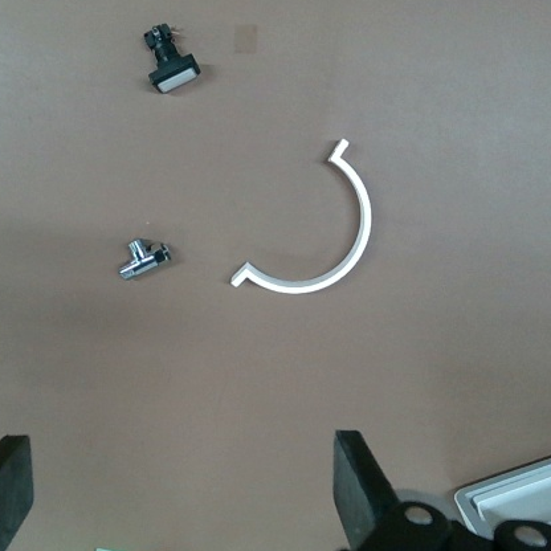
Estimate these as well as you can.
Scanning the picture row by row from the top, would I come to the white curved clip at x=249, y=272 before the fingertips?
yes
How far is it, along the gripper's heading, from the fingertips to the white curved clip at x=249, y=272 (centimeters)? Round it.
41
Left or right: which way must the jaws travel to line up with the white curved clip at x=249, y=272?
right
